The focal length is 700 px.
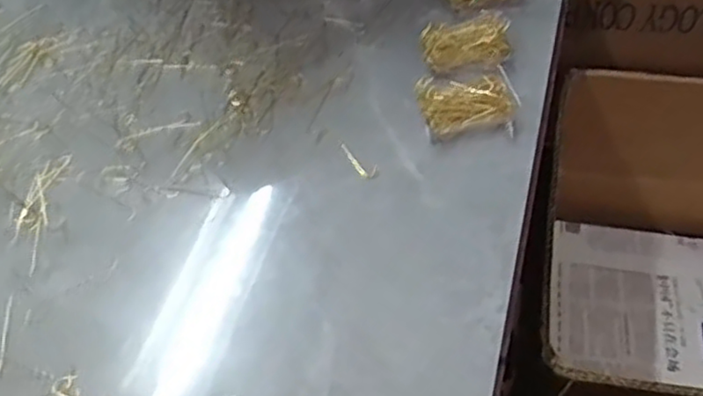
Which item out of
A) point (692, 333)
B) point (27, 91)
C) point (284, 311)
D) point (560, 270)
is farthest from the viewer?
point (560, 270)

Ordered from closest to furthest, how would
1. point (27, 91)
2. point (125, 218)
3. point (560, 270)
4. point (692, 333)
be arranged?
point (125, 218) < point (27, 91) < point (692, 333) < point (560, 270)

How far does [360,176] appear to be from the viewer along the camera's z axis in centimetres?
52.5

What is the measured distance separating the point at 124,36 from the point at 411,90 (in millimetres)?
277

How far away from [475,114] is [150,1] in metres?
0.349

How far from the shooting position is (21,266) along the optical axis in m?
0.497

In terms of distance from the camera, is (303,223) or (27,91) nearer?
(303,223)

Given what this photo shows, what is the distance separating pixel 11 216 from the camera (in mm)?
527

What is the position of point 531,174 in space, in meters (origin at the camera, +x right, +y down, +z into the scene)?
(0.135, -0.017, 0.512)

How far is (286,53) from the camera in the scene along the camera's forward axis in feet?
2.039

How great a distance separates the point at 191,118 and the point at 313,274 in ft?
0.611

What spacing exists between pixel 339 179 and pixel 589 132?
14.48 inches

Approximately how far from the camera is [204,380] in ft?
1.410

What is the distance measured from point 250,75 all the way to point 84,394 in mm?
295

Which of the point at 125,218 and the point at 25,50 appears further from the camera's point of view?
the point at 25,50

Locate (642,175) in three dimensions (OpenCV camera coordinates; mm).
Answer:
(341, -26, 791)

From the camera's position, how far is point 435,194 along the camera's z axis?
1.667 feet

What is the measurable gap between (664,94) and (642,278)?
9.09 inches

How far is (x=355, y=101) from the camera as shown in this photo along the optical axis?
0.585 metres

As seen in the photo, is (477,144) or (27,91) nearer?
(477,144)

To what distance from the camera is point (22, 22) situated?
0.675m

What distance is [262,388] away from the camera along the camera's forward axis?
0.429 m

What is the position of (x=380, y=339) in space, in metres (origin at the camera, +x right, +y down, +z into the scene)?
(0.019, 0.090, 0.448)
